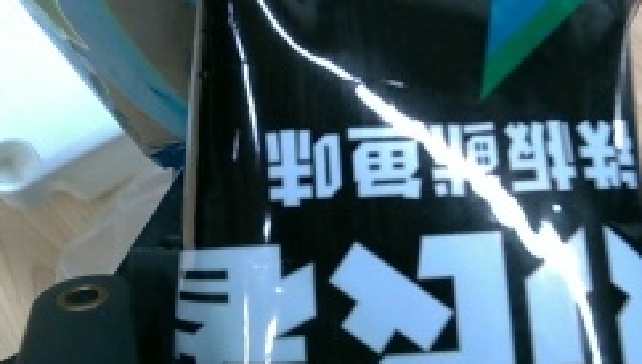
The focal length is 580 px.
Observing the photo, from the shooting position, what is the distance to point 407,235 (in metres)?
0.06

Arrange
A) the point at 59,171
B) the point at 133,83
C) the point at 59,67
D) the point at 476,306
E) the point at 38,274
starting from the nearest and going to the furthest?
the point at 476,306 → the point at 133,83 → the point at 59,171 → the point at 38,274 → the point at 59,67

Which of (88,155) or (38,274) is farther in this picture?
(38,274)

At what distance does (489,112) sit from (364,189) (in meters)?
0.02

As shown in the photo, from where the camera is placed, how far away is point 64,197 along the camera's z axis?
0.896ft

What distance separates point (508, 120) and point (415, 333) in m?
0.03

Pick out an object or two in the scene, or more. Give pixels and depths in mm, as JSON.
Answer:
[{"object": "black bag", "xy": [409, 235], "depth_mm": 62}]

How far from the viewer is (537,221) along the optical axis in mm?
63

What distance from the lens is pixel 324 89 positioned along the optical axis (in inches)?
2.52

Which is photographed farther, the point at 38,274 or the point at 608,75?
the point at 38,274

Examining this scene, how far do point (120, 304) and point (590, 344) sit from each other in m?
0.06

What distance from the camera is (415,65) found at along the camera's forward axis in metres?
0.07

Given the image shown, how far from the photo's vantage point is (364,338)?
6.2cm

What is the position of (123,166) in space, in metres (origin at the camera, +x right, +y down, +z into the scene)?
(-0.085, -0.007, 0.251)

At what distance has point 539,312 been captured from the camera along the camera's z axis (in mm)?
62

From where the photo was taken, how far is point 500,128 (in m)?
0.06

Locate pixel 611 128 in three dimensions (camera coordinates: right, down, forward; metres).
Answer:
(0.033, -0.006, 0.065)

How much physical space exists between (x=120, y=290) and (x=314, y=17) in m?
0.04
